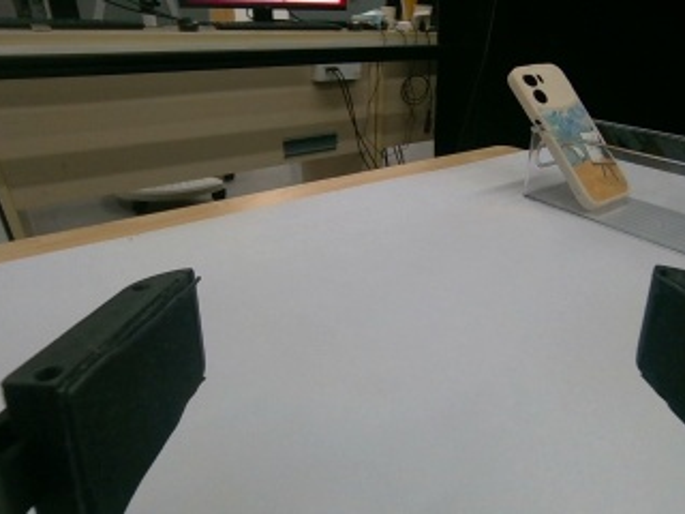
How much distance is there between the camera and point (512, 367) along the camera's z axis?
0.812 ft

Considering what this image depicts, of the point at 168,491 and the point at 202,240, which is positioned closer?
the point at 168,491

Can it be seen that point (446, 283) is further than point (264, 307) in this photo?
Yes

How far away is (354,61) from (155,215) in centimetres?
93.6

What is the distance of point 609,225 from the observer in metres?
0.414

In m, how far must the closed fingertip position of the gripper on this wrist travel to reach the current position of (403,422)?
0.126

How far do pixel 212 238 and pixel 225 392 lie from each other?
0.190 m

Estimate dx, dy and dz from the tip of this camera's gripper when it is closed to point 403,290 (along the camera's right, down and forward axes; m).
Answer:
(0.026, 0.016, 0.210)

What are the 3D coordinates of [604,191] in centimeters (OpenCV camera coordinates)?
(25.9, -6.5, 44.2)

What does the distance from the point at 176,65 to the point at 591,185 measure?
93.3cm

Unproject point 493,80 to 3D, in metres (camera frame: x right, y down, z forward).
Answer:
(0.469, -0.549, 1.411)

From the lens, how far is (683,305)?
7.6cm

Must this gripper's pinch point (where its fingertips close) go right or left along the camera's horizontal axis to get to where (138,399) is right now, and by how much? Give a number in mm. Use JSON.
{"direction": "left", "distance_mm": 47}

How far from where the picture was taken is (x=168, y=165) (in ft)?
4.724

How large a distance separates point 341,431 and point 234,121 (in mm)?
1405

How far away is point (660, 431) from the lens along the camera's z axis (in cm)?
20.5

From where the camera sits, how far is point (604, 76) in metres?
1.098

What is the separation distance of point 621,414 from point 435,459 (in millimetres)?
97

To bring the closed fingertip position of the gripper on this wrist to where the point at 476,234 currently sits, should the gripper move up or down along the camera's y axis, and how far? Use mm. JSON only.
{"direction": "up", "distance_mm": 27}

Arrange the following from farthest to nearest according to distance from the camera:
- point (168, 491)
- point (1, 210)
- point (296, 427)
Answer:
point (1, 210), point (296, 427), point (168, 491)

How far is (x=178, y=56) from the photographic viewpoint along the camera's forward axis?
41.05 inches

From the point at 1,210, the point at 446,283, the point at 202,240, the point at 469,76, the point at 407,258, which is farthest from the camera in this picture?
the point at 469,76

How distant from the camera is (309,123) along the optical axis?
1614 millimetres

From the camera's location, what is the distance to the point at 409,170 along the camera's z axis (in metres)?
0.611

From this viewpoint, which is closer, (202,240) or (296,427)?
(296,427)

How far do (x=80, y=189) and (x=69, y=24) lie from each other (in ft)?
1.521

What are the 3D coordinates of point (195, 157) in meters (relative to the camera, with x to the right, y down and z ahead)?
(-0.451, -0.309, 1.469)
